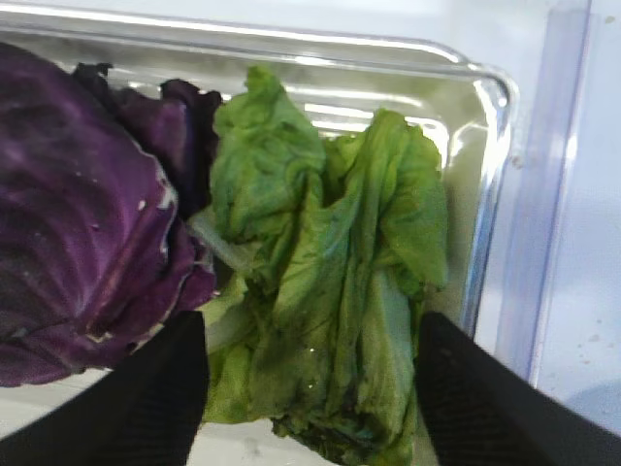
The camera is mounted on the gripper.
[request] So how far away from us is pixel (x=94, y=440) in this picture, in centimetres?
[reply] The depth is 6.7 centimetres.
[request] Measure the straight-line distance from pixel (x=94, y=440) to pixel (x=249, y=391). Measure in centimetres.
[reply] About 7.8 centimetres.
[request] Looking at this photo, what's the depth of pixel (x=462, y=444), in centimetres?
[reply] About 9.0 centimetres from the camera.
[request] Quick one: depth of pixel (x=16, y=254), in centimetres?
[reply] Its depth is about 15.0 centimetres.
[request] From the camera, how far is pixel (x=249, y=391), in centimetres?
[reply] 14.2 centimetres, roughly.
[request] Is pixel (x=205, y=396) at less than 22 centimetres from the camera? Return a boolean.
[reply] true
